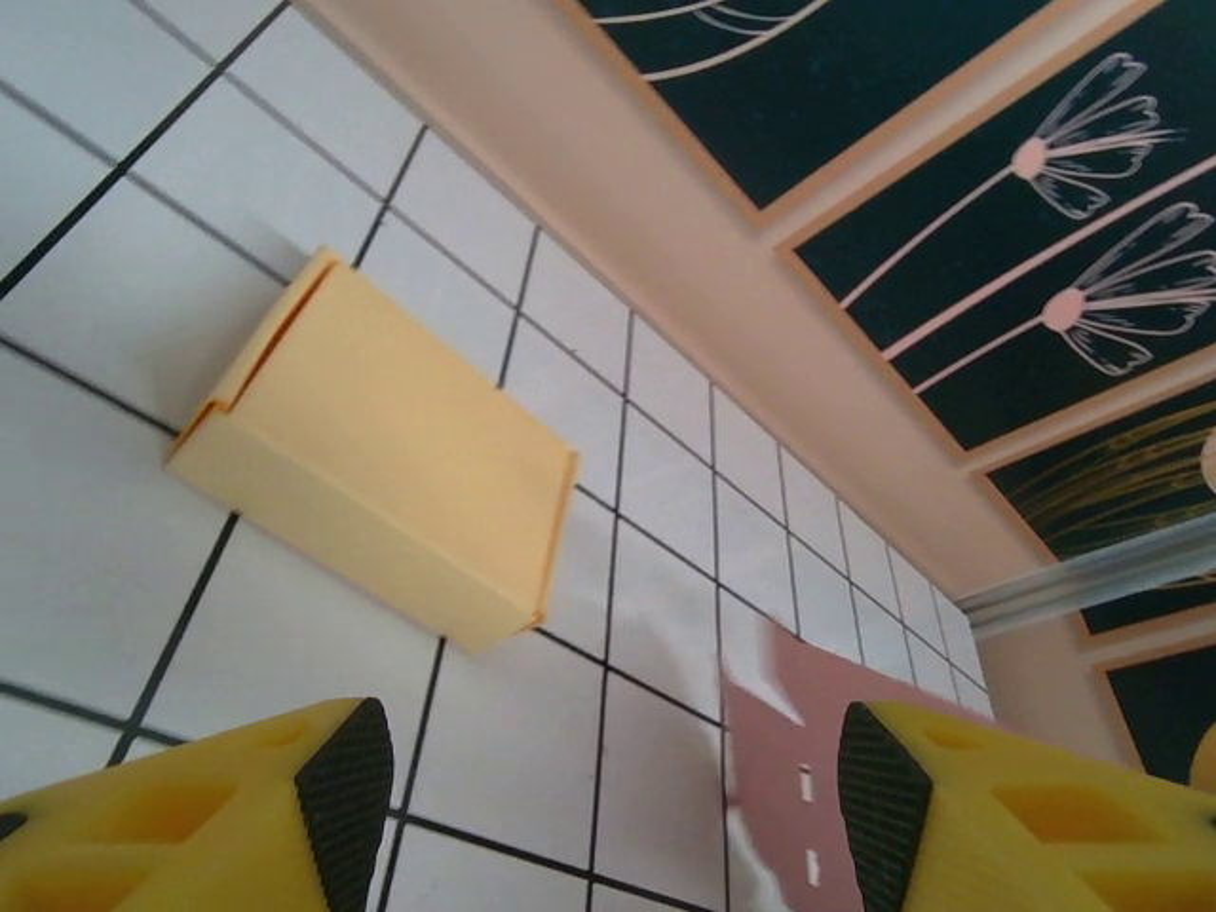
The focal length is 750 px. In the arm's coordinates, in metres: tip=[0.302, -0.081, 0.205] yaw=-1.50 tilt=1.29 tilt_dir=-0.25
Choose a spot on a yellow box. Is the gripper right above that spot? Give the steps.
Yellow box: pixel (371, 456)
Going straight down, the gripper lands at: (66, 910)
Gap right in the image ≈ 0.030 m
Gap up in the image ≈ 0.148 m
Image right, in the arm's axes = (cos(yaw), sin(yaw)) = (cos(-1.50), sin(-1.50)) = (0.071, -0.997)
Image up, in the arm's axes = (-sin(yaw), cos(yaw)) = (0.997, 0.071)
Move = gap right × image right + gap up × image up = 0.030 × (0.071, -0.997) + 0.148 × (0.997, 0.071) = (0.150, -0.019) m
New position = tip + move = (0.302, -0.081) + (0.150, -0.019) = (0.452, -0.100) m
Length of the move = √(0.150² + (-0.019)²) = 0.151 m
Lined up (within 0.02 m)? 0.151 ≥ 0.02, so no
